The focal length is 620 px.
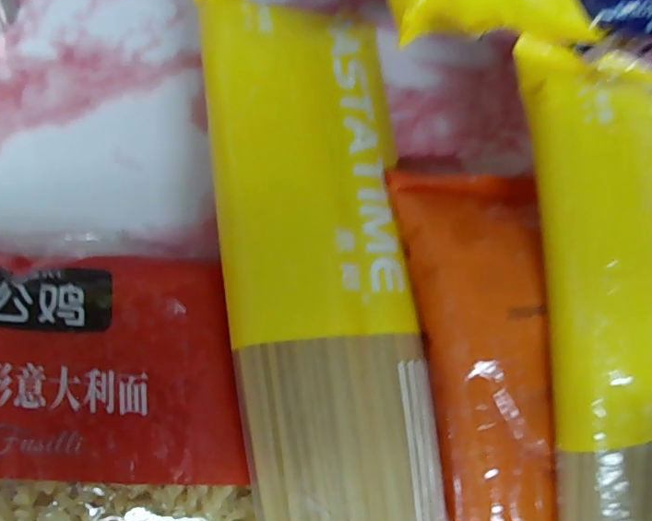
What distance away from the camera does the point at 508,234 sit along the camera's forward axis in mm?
234

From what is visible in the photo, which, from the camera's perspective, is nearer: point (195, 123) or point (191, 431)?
point (191, 431)

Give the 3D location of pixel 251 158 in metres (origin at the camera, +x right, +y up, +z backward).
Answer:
(-0.026, 0.036, -0.216)

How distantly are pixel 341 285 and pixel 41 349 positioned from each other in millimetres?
101

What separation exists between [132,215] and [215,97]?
0.184 ft

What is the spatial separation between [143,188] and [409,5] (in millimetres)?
123

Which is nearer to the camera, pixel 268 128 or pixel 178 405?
pixel 178 405

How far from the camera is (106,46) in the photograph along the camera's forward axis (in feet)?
0.81

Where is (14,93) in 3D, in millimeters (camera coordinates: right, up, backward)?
(-131, 72, -231)

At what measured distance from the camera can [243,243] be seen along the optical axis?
20.8cm

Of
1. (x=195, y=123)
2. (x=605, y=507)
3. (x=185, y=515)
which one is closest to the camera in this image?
(x=185, y=515)

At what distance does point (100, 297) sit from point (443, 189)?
135 millimetres

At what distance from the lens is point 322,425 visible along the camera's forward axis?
0.20 m

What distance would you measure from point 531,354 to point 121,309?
0.480ft

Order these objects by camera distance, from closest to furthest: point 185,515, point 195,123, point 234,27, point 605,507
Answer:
point 185,515, point 605,507, point 234,27, point 195,123

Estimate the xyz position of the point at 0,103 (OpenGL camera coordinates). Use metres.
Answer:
(-0.136, 0.068, -0.228)

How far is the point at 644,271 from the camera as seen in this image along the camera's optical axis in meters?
0.21

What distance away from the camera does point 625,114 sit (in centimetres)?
21.3

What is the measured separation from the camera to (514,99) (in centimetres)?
30.5

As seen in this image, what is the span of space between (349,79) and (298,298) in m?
0.10

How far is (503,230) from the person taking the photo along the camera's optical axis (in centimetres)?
23.5

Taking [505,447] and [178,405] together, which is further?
[505,447]

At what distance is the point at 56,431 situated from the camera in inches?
6.46
